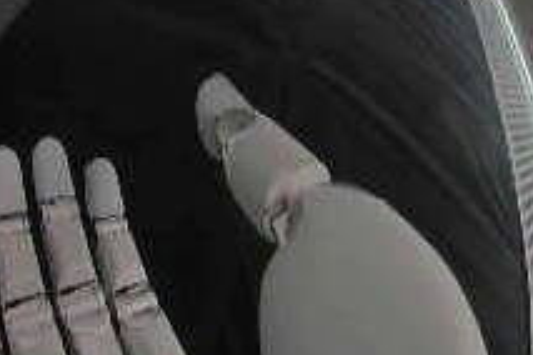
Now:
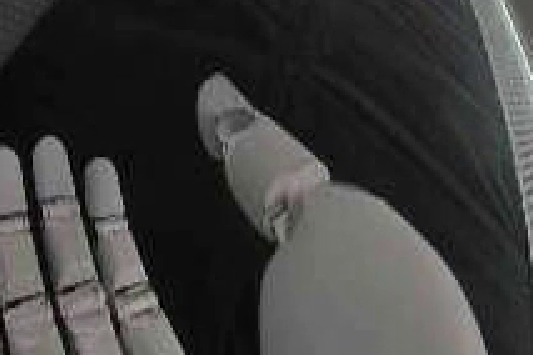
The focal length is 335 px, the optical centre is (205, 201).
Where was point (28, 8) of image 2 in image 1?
out of view
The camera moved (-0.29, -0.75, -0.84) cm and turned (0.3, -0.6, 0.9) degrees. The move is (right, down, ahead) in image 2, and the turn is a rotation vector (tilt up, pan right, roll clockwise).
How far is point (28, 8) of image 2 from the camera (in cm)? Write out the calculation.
Match in image 1: out of view, so can't triangulate
Depth ~ 26.2 cm
